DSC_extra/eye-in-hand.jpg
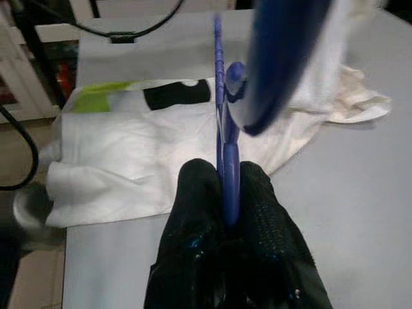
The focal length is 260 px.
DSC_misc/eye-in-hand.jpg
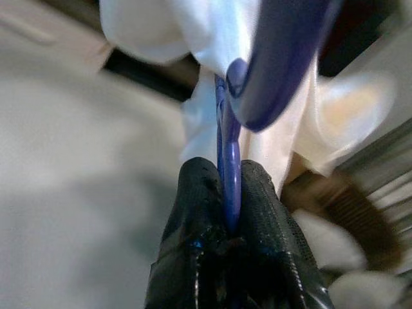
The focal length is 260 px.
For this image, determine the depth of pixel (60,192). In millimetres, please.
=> 289 millimetres
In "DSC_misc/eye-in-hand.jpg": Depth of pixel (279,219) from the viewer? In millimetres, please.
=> 63 millimetres
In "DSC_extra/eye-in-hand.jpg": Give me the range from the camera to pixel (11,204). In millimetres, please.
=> 318 millimetres
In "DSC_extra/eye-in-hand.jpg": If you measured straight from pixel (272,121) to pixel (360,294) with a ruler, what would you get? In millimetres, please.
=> 203 millimetres
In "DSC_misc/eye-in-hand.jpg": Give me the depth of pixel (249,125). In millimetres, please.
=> 62 millimetres
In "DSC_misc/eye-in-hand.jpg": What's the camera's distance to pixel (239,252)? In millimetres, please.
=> 59 millimetres
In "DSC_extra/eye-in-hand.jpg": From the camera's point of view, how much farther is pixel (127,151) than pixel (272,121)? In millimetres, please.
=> 225 millimetres
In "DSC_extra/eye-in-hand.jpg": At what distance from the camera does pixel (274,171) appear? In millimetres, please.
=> 266 millimetres
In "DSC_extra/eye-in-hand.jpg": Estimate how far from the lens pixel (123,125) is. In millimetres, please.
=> 316 millimetres
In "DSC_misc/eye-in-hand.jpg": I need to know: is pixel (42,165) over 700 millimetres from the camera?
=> no
